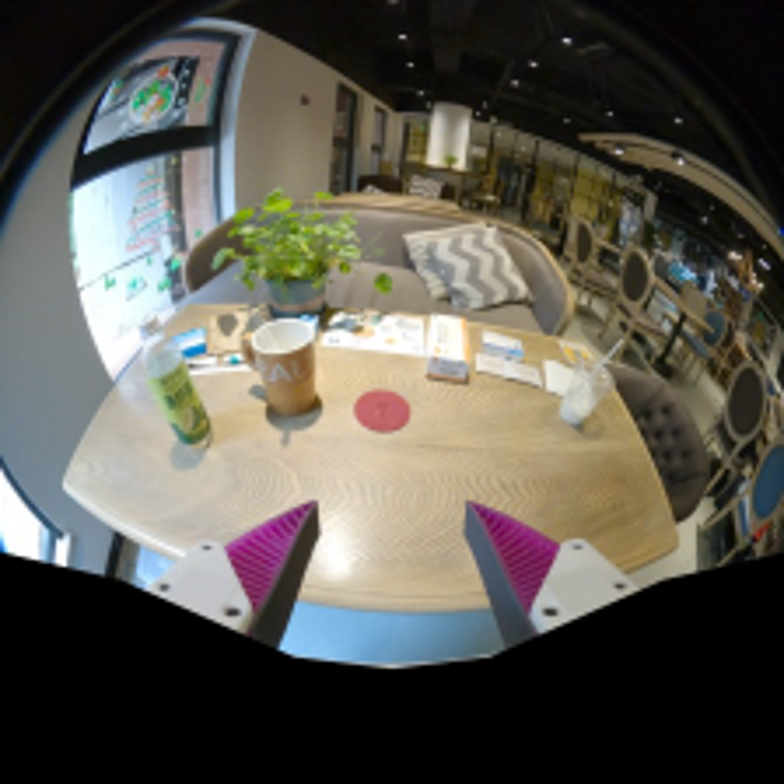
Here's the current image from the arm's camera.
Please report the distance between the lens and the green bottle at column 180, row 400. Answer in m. The depth is 0.331 m.
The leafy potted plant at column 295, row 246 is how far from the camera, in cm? About 51.0 cm.
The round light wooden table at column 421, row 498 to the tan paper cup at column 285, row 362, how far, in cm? 25.4 cm or so.
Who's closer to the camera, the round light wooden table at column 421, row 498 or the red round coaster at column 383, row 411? The round light wooden table is closest.
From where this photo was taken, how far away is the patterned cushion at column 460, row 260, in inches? About 49.1 in.
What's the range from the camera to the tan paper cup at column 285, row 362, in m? The camera is 0.386 m from the tan paper cup at column 285, row 362.
